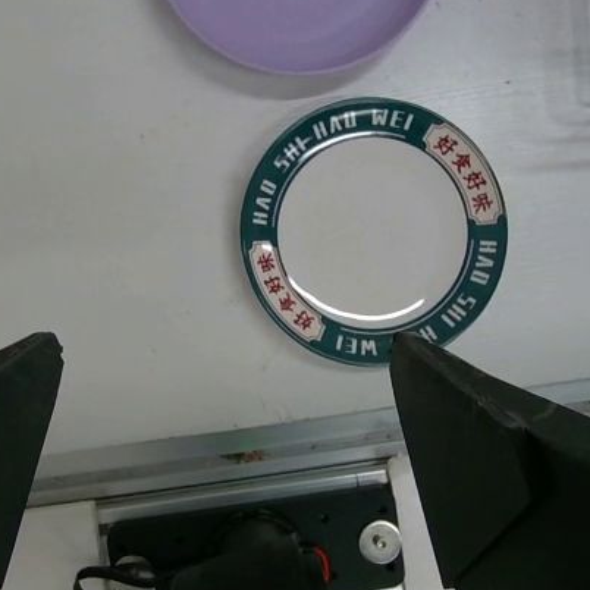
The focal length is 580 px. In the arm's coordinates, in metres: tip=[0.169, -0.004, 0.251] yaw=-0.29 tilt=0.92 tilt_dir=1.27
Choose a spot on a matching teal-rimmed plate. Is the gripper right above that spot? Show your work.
Matching teal-rimmed plate: at (439, 216)
Where the gripper would land: (231, 315)
Error right in the picture ≈ 0.145 m
Error up in the picture ≈ 0.068 m
Picture right, in the arm's axes = (cos(yaw), sin(yaw)) = (cos(-0.29), sin(-0.29)) = (0.958, -0.286)
Picture up, in the arm's axes = (-sin(yaw), cos(yaw)) = (0.286, 0.958)
Move = error right * picture right + error up * picture up = 0.145 * (0.958, -0.286) + 0.068 * (0.286, 0.958) = (0.158, 0.024) m
New position = tip + move = (0.169, -0.004) + (0.158, 0.024) = (0.327, 0.020) m
Distance to move = sqrt(0.158^2 + 0.024^2) = 0.160 m
Lined up (within 0.02 m)? 0.160 >= 0.02, so no
